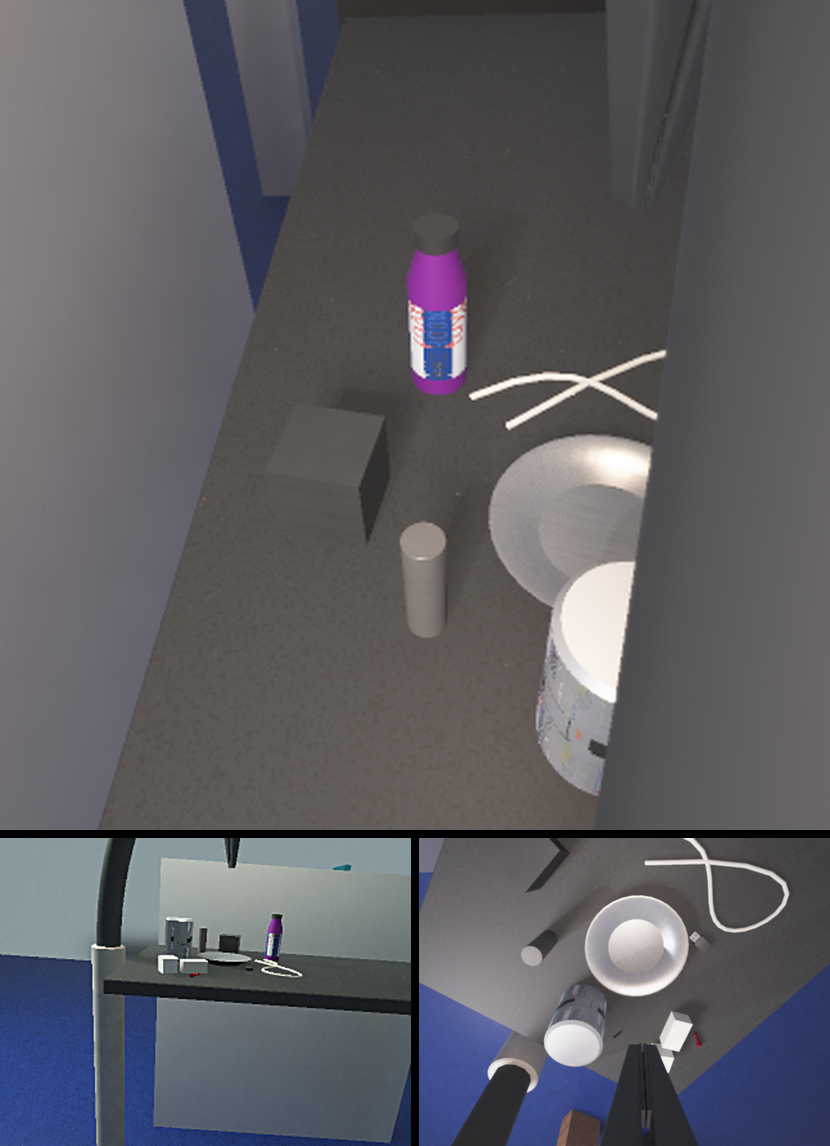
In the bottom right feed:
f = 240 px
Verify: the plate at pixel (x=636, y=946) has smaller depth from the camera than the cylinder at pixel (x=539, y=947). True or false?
false

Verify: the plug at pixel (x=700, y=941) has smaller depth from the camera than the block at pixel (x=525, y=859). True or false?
false

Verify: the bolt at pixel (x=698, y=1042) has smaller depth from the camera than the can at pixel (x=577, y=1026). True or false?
false

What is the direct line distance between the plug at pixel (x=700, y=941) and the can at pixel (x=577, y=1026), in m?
approx. 0.210 m

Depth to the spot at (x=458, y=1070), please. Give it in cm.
approx. 169.1 cm

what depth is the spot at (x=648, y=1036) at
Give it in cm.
approx. 43.9 cm

